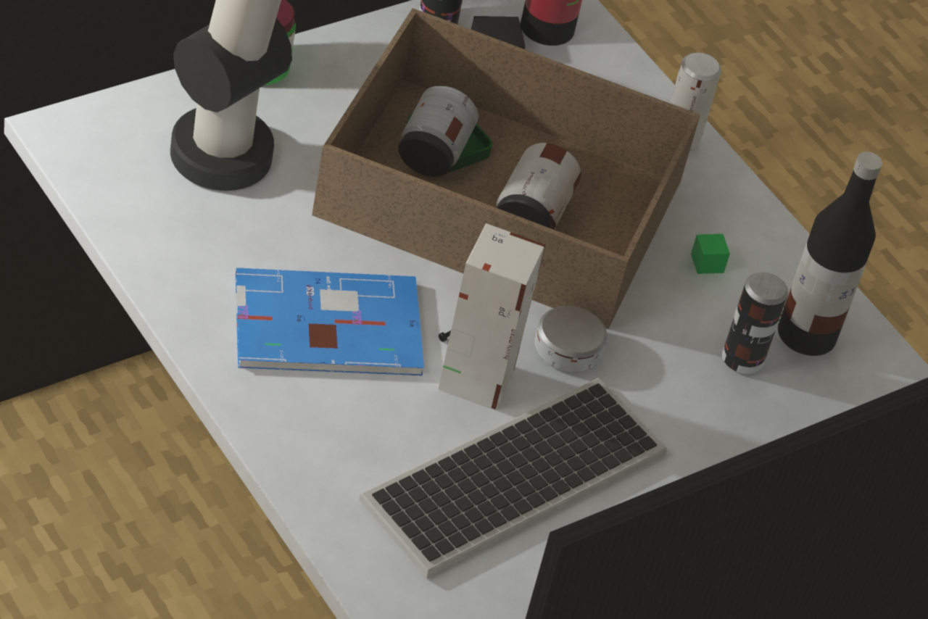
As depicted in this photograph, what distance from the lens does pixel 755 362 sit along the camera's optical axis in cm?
327.6

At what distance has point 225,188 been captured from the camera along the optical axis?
336.7cm

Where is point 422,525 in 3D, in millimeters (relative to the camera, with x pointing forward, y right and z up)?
(3033, -47, -244)

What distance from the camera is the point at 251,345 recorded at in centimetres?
318.4

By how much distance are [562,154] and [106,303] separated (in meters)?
1.06

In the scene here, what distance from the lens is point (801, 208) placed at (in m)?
4.80

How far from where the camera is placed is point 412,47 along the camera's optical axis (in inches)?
138.65

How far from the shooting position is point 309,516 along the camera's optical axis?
9.971ft

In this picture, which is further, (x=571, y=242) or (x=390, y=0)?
(x=390, y=0)

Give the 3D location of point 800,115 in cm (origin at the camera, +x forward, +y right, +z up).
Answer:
(497.7, 62.5, 36.0)

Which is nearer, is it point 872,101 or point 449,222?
point 449,222

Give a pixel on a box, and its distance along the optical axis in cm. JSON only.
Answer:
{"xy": [491, 315], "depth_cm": 308.8}

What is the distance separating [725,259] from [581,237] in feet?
0.60

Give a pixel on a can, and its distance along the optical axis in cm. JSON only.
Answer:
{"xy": [570, 338], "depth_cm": 324.3}

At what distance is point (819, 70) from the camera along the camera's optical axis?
16.649 feet

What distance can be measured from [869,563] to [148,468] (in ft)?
5.22

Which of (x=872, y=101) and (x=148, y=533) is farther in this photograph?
(x=872, y=101)

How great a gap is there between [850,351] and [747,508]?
2.545 ft

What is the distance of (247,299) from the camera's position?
3233 millimetres
